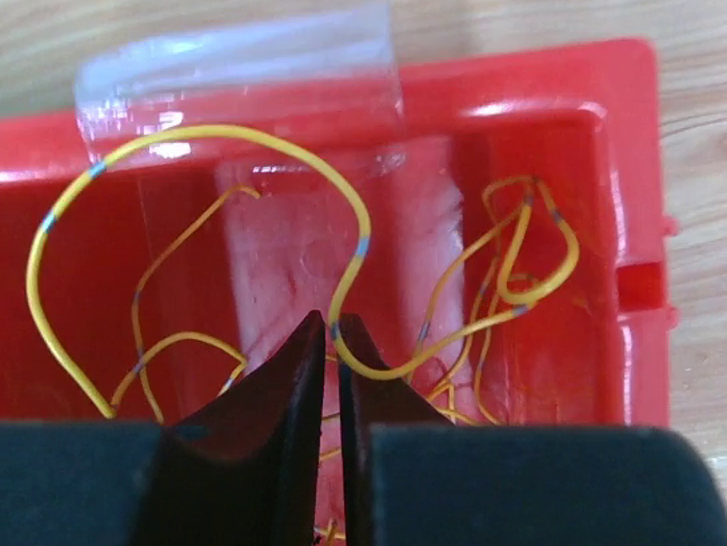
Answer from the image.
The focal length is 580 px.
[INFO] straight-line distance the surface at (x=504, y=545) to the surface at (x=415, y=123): 6.1 cm
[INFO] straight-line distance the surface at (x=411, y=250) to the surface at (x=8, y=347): 9.9 cm
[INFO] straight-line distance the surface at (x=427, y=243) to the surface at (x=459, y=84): 8.4 cm
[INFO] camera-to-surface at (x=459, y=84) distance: 7.8 cm
